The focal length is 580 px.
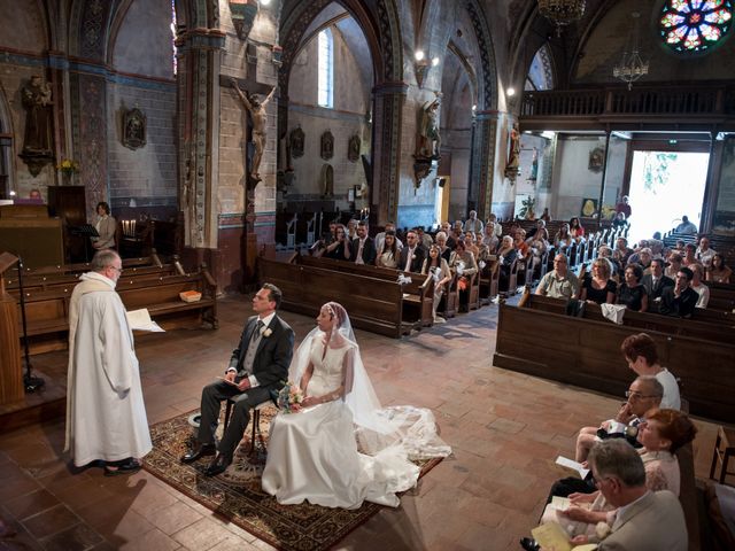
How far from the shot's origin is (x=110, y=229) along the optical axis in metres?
11.0

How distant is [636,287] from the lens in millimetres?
7461

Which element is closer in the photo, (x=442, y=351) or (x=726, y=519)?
(x=726, y=519)

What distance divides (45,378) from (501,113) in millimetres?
17180

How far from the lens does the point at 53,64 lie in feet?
45.0

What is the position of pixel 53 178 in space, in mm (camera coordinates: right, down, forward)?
(-7730, -2388, 14156)

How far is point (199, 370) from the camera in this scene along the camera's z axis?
7.12 meters

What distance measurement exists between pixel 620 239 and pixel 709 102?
892 centimetres

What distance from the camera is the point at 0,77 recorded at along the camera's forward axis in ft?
43.3

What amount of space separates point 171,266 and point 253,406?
16.1 ft

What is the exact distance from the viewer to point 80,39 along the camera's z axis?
45.4 ft

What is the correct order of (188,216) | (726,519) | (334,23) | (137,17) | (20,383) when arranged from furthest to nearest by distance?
1. (334,23)
2. (137,17)
3. (188,216)
4. (20,383)
5. (726,519)

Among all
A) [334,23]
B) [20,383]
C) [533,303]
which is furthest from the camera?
[334,23]

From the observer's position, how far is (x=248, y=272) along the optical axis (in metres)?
11.2

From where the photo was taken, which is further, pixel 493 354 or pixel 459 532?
pixel 493 354

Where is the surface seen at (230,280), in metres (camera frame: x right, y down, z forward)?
(-2.63, 0.10, 11.01)

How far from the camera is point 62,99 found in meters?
13.9

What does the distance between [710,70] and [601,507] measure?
21938mm

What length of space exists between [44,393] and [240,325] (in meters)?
3.69

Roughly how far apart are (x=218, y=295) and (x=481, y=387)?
18.5ft

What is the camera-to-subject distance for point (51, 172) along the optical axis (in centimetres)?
1410

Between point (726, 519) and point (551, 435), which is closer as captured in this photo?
point (726, 519)

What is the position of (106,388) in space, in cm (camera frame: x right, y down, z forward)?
(-201, 87, 443)
